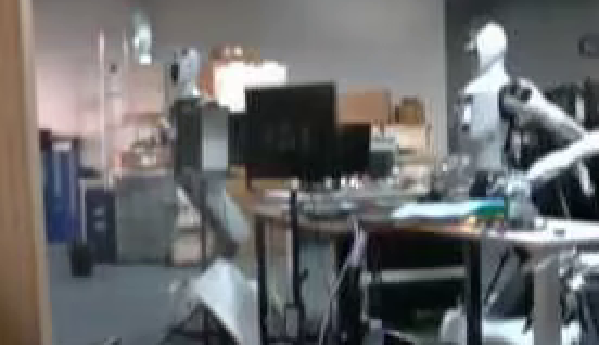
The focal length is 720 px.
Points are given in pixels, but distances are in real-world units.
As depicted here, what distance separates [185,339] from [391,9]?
14.655 ft

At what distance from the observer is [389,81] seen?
284.29 inches

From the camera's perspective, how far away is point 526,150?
10.315ft

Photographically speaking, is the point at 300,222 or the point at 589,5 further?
the point at 589,5

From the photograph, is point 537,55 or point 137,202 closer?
point 137,202

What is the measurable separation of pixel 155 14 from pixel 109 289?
9.579ft

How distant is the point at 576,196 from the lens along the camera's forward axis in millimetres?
3307

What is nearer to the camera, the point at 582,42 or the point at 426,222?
the point at 426,222

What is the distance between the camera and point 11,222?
3.483ft

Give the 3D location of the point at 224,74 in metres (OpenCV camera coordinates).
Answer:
(-0.740, -0.941, 6.890)

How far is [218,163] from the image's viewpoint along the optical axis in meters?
3.23

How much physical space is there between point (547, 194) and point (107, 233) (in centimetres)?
423.0

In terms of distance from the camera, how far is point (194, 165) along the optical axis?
10.493ft

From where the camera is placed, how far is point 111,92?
677.5 centimetres

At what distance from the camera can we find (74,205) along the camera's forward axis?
21.739 ft

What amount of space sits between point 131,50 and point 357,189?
3611 millimetres

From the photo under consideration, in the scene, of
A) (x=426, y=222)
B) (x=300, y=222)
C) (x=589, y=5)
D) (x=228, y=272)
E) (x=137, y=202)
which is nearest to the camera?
(x=426, y=222)

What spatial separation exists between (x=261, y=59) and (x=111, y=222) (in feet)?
7.00

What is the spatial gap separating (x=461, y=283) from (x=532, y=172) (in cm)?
145.9

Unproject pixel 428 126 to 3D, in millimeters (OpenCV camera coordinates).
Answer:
(1277, -458, 7387)

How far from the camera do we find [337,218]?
8.569ft

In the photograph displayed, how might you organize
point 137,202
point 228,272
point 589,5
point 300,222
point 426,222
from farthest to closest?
point 589,5
point 137,202
point 228,272
point 300,222
point 426,222

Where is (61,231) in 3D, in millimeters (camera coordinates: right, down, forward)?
(-2271, 556, 6604)
